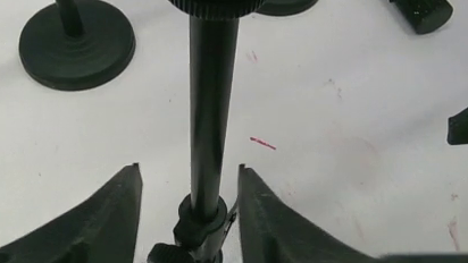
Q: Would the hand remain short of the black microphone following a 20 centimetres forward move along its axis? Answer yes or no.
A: Yes.
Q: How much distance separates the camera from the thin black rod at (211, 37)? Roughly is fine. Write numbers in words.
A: Nine centimetres.
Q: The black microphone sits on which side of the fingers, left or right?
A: Right.
